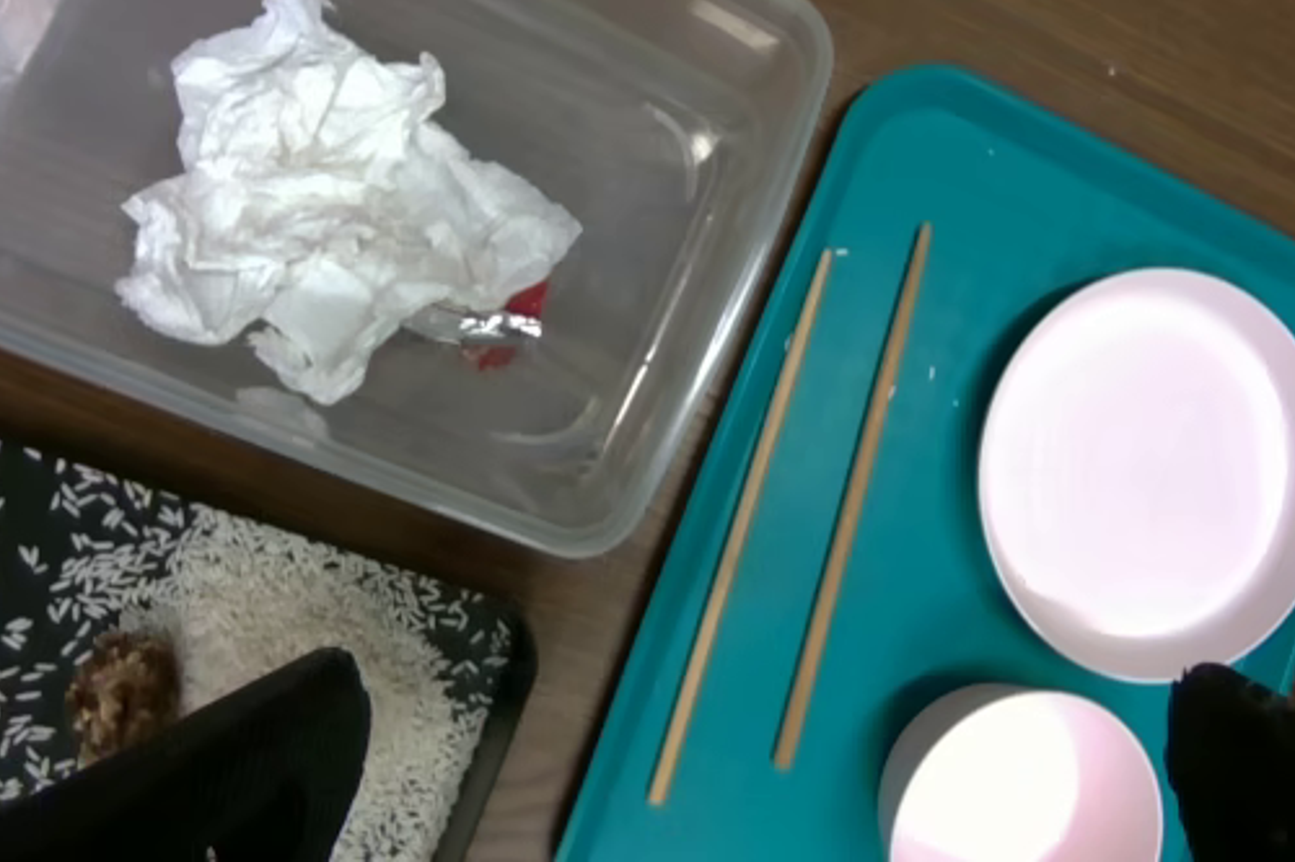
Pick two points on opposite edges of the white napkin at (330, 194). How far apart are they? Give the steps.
Physical size ≈ 11.5 cm
Edge pixels: (172, 335), (443, 95)
Apparent size = √((443 − 172)² + (335 − 95)²) = 362 px
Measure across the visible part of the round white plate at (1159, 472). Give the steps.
Physical size ≈ 18.6 cm
Edge pixels: (1157, 270), (1157, 679)
Apparent size = 679 − 270 = 409 px
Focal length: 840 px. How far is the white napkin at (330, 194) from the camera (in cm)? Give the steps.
Distance from the camera = focal length × physical size ÷ apparent size = 840 × 11.5 ÷ 362 = 26.7 cm
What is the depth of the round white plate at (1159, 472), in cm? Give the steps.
Distance from the camera = focal length × physical size ÷ apparent size = 840 × 18.6 ÷ 409 = 38.2 cm
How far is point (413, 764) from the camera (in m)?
0.315
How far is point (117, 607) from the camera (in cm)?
30.0
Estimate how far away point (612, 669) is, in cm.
34.2
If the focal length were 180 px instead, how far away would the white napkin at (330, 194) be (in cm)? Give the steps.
Distance from the camera = focal length × physical size ÷ apparent size = 180 × 11.5 ÷ 362 = 5.7 cm
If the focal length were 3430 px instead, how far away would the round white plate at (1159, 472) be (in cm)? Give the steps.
Distance from the camera = focal length × physical size ÷ apparent size = 3430 × 18.6 ÷ 409 = 156.0 cm
